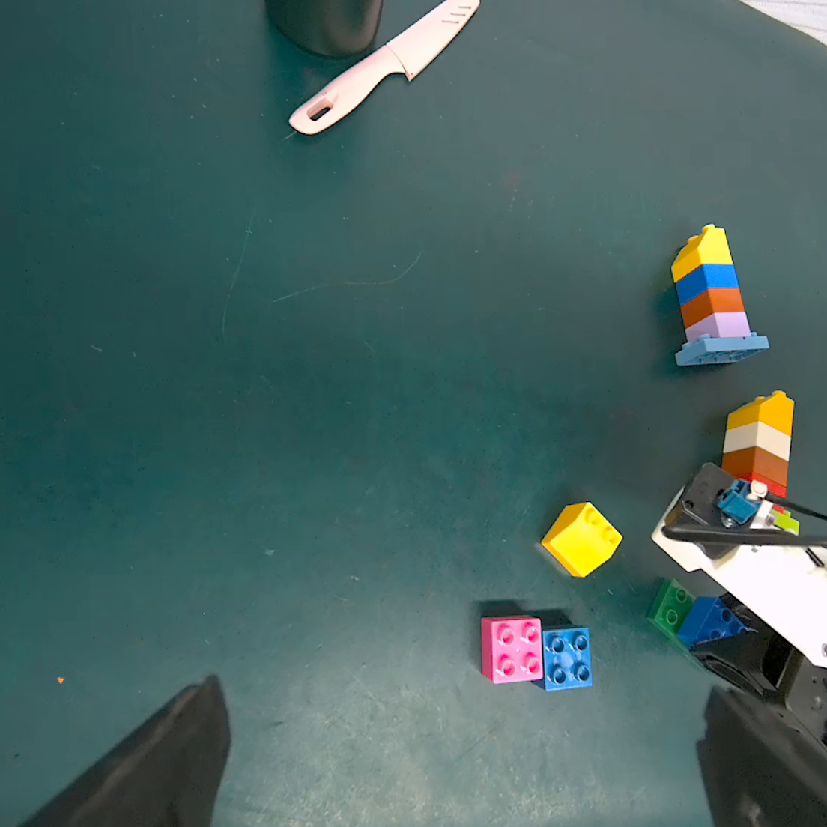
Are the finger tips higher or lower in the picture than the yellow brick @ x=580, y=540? lower
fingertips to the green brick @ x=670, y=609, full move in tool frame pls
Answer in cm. right 13.6 centimetres, then down 15.9 centimetres, then forward 18.9 centimetres
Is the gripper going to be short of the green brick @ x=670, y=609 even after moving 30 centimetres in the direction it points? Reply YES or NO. NO
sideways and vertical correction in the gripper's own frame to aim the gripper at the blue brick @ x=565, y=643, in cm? right 6.0 centimetres, then down 15.6 centimetres
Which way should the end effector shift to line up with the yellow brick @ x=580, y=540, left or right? right
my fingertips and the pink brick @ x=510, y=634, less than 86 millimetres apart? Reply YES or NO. NO
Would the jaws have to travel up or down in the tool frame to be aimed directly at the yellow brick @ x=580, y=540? down
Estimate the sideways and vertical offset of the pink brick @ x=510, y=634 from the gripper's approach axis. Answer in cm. right 2.6 centimetres, then down 14.1 centimetres
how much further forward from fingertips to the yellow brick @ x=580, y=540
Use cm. 18.8 centimetres
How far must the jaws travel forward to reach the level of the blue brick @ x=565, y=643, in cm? 15.8 centimetres
